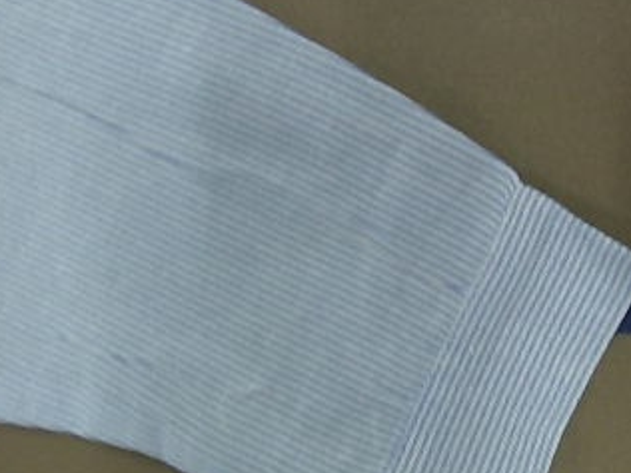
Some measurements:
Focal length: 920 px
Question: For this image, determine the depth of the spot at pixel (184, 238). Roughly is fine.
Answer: 29 cm

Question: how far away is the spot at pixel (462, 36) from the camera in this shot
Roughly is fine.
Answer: 28 cm

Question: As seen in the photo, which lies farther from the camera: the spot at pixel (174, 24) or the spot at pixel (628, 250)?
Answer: The spot at pixel (174, 24)

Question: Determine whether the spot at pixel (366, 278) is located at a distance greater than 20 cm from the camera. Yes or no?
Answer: Yes

